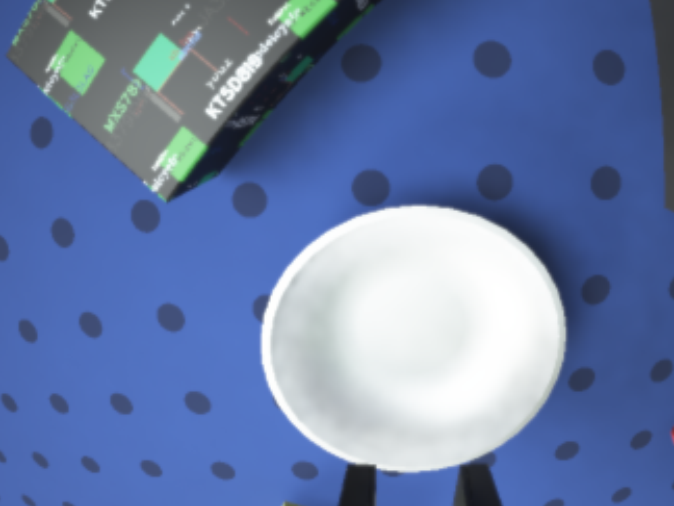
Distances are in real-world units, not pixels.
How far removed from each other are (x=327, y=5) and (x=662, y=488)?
0.34 metres

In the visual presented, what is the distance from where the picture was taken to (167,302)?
0.700 feet

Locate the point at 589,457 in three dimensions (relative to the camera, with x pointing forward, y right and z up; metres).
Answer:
(0.223, 0.149, -0.117)

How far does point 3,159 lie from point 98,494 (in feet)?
0.76

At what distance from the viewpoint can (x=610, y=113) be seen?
0.545ft

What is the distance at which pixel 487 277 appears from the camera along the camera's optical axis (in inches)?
7.38

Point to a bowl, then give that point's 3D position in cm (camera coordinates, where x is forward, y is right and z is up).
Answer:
(412, 338), at (20.3, 3.4, -3.8)

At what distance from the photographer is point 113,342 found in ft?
0.73

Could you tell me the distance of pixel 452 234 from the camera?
0.18 meters

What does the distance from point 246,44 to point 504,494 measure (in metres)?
0.27

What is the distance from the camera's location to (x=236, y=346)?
0.22 meters

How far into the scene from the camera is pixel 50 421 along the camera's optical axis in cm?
25.0

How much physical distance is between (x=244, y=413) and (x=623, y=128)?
23.0 centimetres

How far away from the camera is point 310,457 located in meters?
0.24

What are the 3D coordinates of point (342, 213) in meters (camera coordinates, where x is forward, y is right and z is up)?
(0.192, 0.002, 0.017)
